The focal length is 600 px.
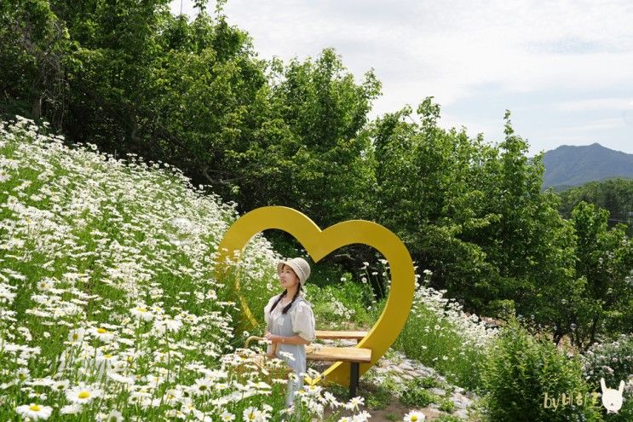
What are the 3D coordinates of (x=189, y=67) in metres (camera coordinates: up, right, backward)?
(4.21, -3.73, -17.59)

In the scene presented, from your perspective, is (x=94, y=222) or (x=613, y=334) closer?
(x=94, y=222)

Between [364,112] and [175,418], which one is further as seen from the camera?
[364,112]

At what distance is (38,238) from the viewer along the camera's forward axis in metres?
4.99

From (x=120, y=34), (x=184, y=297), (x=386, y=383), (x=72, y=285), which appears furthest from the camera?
(x=120, y=34)

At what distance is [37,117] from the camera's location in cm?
1477

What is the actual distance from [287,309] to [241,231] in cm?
294

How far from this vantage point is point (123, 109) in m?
17.3

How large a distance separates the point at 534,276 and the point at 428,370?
14.9 m

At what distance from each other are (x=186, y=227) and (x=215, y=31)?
1471cm

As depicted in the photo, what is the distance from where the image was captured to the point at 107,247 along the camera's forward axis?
7.04 meters

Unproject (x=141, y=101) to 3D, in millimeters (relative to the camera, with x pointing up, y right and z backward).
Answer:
(3187, -5064, -17344)

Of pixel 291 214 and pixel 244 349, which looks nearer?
pixel 244 349

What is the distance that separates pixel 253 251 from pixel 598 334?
26.2m

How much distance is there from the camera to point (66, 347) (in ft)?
11.0

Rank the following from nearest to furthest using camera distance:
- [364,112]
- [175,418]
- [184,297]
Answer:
[175,418] < [184,297] < [364,112]

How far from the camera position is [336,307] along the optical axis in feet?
36.5

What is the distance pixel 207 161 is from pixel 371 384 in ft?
38.6

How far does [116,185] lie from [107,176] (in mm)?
618

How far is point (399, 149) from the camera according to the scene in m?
20.9

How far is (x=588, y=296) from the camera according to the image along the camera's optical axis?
28828 millimetres

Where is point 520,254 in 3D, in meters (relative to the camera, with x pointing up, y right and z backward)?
(-1.62, 7.60, -22.31)

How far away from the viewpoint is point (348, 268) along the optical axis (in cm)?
1945
